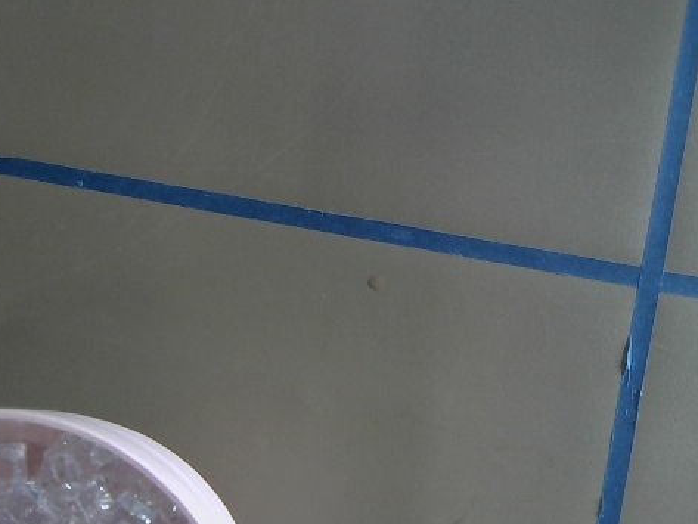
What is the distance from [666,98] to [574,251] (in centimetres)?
8.6

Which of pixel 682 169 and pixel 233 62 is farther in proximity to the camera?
pixel 233 62

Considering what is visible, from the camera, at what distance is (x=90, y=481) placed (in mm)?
310

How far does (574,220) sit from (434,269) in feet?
0.236

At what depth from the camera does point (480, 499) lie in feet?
1.077

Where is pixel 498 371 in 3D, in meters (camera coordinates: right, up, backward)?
(0.072, -0.053, -0.329)

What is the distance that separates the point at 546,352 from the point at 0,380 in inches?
10.96

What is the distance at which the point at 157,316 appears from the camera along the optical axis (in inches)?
13.88

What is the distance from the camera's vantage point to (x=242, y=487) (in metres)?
0.344

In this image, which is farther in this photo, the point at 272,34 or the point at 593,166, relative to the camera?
the point at 272,34

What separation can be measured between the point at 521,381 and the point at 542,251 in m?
0.064

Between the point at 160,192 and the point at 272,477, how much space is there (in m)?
0.155

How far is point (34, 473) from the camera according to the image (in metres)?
0.313

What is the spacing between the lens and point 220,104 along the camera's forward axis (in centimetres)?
35.2

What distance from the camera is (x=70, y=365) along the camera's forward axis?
35.8 cm

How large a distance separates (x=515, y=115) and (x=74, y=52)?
231 mm

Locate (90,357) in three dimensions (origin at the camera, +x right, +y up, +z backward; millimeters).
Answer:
(-132, -49, -356)

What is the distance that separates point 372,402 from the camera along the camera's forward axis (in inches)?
13.25

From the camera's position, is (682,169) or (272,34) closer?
(682,169)

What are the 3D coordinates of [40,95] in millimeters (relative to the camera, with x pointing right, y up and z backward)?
(-162, 88, -365)

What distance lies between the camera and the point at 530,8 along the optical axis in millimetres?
332
